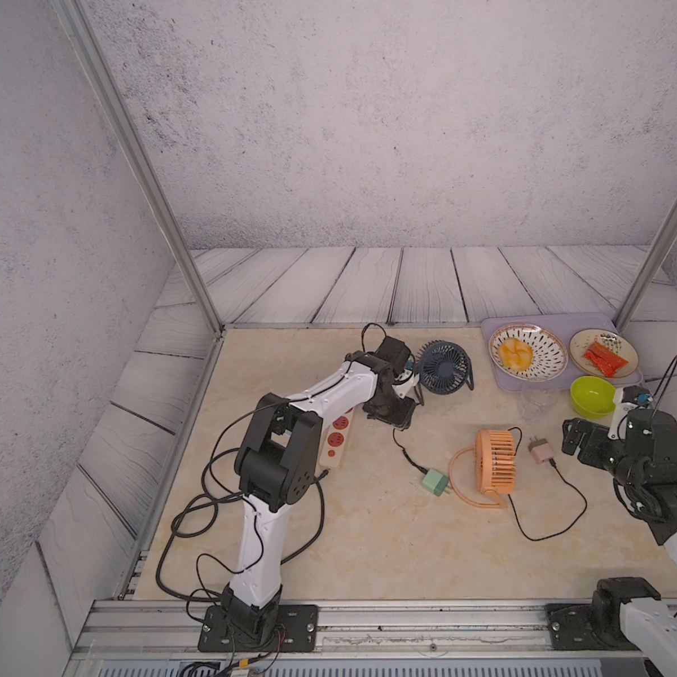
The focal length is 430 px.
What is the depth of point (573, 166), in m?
0.925
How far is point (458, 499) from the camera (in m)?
0.899
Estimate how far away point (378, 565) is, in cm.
81.6
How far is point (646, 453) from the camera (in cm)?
57.7
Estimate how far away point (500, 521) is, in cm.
87.0
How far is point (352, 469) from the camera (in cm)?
95.1
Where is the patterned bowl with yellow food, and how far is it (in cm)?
(528, 352), 112.2 cm
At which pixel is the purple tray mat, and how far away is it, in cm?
(568, 326), 122.0 cm
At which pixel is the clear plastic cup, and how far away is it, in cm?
(537, 399), 103.8 cm
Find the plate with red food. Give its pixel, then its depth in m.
(598, 352), 1.131 m
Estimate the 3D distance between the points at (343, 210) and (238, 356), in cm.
49.4
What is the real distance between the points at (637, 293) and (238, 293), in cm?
109.7
